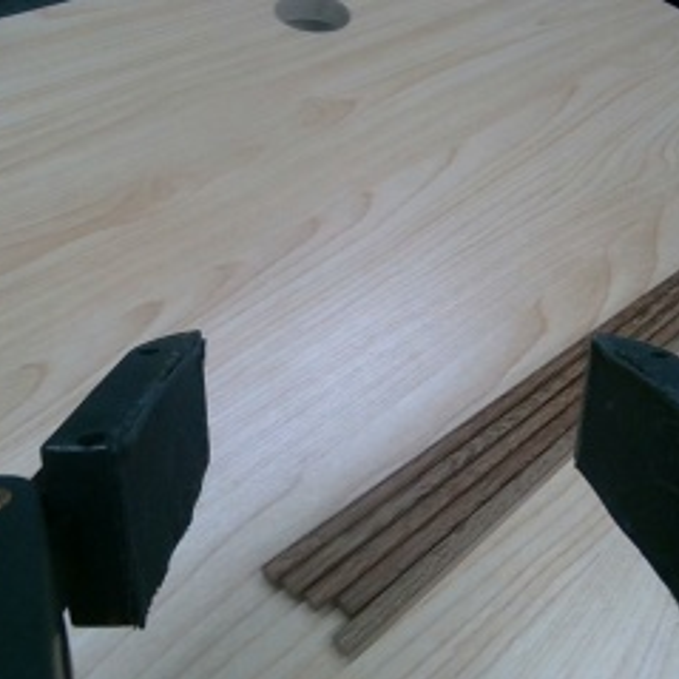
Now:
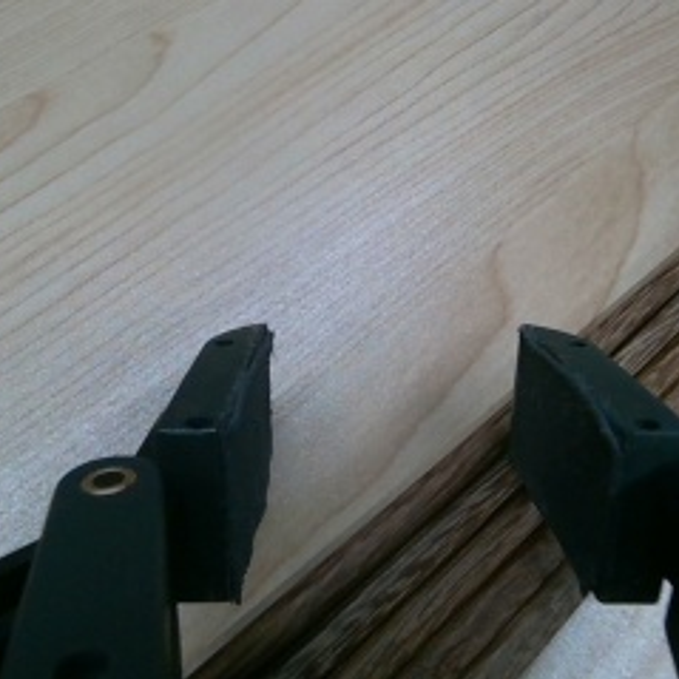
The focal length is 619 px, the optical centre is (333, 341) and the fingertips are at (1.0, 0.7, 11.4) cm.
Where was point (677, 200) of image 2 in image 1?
[628, 282]
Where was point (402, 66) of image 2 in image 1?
[487, 212]
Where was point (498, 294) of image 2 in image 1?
[540, 321]
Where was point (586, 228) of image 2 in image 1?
[582, 292]
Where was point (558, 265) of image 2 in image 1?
[570, 308]
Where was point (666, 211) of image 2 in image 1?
[622, 287]
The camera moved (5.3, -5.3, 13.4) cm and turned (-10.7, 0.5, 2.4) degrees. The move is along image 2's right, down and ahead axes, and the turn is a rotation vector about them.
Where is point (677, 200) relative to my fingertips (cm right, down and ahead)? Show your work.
Match in image 1: (628, 282)
Lens distortion: small
Corrected for the turn = (628, 282) rotated by (10.7, -0.5, -2.4) degrees = (627, 149)
Parallax in y = 149 - 200 = -51 px
Pixels from centre = 149 - 341 = -192 px
Depth = (focal length · move down - pixels from centre · move ahead) / parallax = (619 · (-5.3) - (-192) · 13.4) / (-51) = (-3280.7 - (-2572.8)) / (-51) = -707.9 / (-51) = 13.9 cm
Right of the camera = (x - centre x) · depth / focal length = (677 - 333) · 13.9 / 619 = 7.7 cm
Down from the camera = (y - centre y) · depth / focal length = (200 - 341) · 13.9 / 619 = -3.2 cm
From the fingertips = (right, down, depth) - fingertips = (7.7, -3.2, 13.9) - (1.0, 0.7, 11.4) = (6.7, -3.9, 2.5) cm
Would closing now pinch that exact spot? no
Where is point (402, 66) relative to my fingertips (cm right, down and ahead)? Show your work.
Match in image 1: (487, 212)
Lens distortion: small
Corrected for the turn = (487, 212) rotated by (10.7, -0.5, -2.4) degrees = (482, 79)
Parallax in x = 482 - 402 = 80 px
Pixels from centre = 482 - 333 = 149 px
Depth = (focal length · move right - pixels from centre · move ahead) / parallax = (619 · 5.3 - 149 · 13.4) / 80 = (3280.7 - 1996.6) / 80 = 1284.1 / 80 = 16.1 cm
Right of the camera = (x - centre x) · depth / focal length = (402 - 333) · 16.1 / 619 = 1.8 cm
Down from the camera = (y - centre y) · depth / focal length = (66 - 341) · 16.1 / 619 = -7.2 cm
From the fingertips = (right, down, depth) - fingertips = (1.8, -7.2, 16.1) - (1.0, 0.7, 11.4) = (0.8, -7.9, 4.7) cm
Would closing now pinch that exact spot? no
